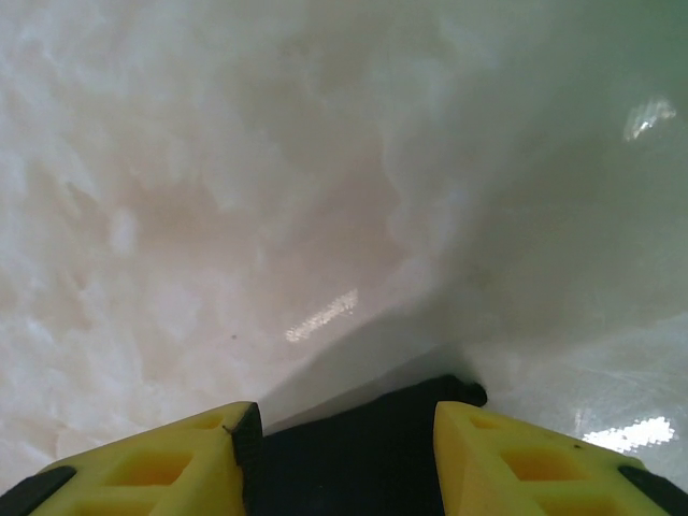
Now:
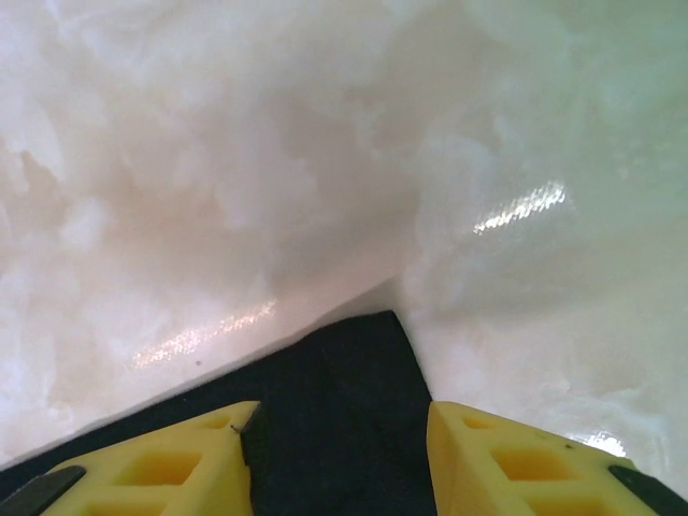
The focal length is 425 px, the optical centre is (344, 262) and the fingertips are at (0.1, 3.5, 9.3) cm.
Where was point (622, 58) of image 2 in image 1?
out of view
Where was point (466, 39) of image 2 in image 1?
out of view
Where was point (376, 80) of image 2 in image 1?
[306, 24]
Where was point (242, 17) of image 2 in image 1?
[175, 10]
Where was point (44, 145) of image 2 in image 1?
[77, 173]
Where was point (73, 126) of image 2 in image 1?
[90, 151]
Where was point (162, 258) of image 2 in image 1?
[182, 250]
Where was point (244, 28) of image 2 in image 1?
[179, 20]
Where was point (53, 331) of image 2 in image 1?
[130, 325]
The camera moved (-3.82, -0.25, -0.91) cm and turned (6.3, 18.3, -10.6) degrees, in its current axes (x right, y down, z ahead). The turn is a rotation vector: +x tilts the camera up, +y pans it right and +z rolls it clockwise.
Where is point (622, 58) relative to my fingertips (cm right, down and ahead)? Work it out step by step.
Match in image 1: out of view, so can't triangulate
Depth ≈ 9.7 cm
Right of the camera ≈ 6.5 cm
Down from the camera ≈ -4.8 cm
Offset = (right, down, depth) − fingertips = (6.5, -4.8, 9.7) − (0.1, 3.5, 9.3) = (6.4, -8.3, 0.4) cm
Would the fingertips close on that exact spot? no
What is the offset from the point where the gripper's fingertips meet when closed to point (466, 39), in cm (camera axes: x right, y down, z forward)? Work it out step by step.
Match in image 1: out of view, so can't triangulate
Depth ≈ 10.1 cm
Right of the camera = (x − centre x) × depth / focal length = (466 − 344) × 10.1 / 425 = 2.9 cm
Down from the camera = (y − centre y) × depth / focal length = (39 − 262) × 10.1 / 425 = -5.3 cm
Offset = (right, down, depth) − fingertips = (2.9, -5.3, 10.1) − (0.1, 3.5, 9.3) = (2.8, -8.8, 0.8) cm
Would the fingertips close on that exact spot? no
